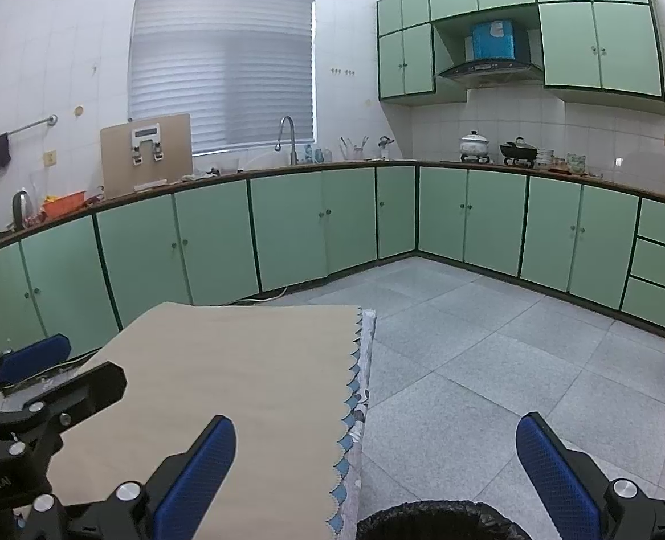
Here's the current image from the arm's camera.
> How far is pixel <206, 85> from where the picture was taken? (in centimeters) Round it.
205 centimeters.
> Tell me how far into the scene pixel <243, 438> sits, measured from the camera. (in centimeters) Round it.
38 centimeters.
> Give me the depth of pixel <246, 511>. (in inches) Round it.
11 inches.
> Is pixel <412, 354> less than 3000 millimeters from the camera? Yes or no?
Yes.
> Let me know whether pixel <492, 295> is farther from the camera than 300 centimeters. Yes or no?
No.
